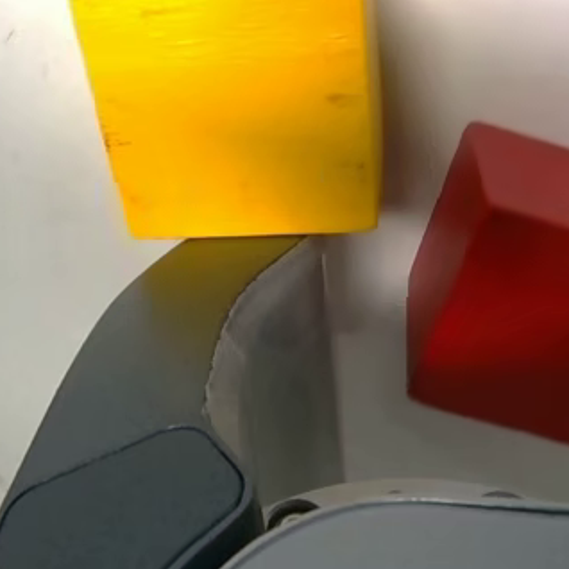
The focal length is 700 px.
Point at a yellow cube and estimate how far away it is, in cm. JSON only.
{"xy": [229, 52], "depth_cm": 9.7}
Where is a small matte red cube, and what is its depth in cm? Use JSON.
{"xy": [564, 285], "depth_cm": 10.9}
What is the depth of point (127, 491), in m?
0.07
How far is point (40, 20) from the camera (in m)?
0.14
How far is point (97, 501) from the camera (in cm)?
7.0
